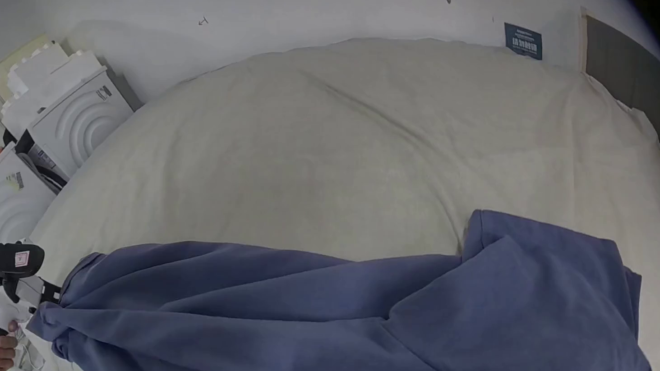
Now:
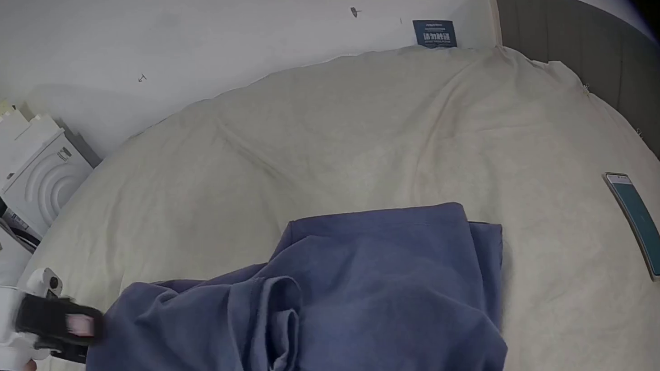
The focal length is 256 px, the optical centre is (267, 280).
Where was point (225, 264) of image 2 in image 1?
[379, 243]
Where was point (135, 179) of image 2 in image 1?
[198, 119]
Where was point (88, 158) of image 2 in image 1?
[129, 101]
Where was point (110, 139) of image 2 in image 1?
[156, 83]
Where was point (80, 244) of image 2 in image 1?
[121, 185]
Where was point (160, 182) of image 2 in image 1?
[238, 124]
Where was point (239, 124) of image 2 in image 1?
[338, 79]
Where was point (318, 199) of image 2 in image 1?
[484, 189]
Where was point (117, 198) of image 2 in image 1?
[173, 138]
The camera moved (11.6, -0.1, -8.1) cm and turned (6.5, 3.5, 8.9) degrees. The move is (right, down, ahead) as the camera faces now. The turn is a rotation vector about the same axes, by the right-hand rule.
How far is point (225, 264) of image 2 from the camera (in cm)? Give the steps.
In image 1: (379, 243)
Lens distortion: too large to triangulate
Estimated depth ≈ 27.3 cm
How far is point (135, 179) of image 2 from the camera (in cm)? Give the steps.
In image 1: (198, 119)
Lens distortion: too large to triangulate
Estimated depth ≈ 58.3 cm
